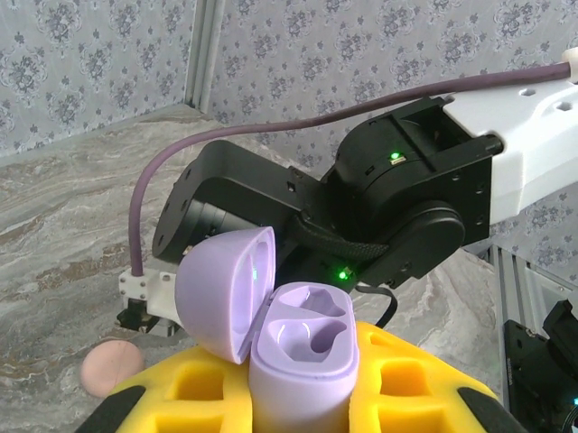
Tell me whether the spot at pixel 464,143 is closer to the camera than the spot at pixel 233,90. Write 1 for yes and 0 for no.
1

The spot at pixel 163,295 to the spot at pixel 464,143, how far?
0.196 m.

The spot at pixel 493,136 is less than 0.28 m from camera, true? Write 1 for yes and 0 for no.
1

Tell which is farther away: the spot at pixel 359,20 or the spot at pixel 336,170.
The spot at pixel 359,20.

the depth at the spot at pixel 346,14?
0.638 m.

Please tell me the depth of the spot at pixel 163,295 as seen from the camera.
0.228 m.

